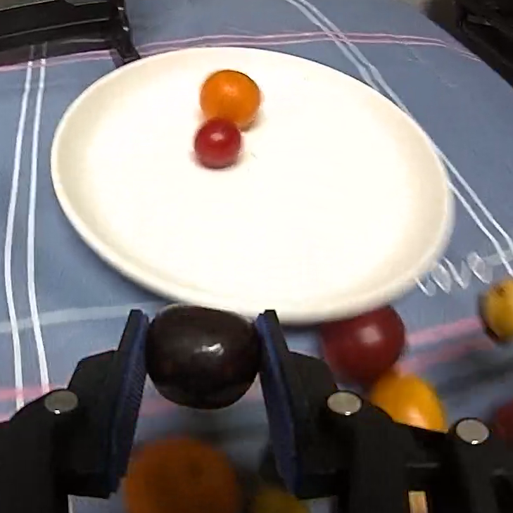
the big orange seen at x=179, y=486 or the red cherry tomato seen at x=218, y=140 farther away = the red cherry tomato
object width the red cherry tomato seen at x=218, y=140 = 1.2 inches
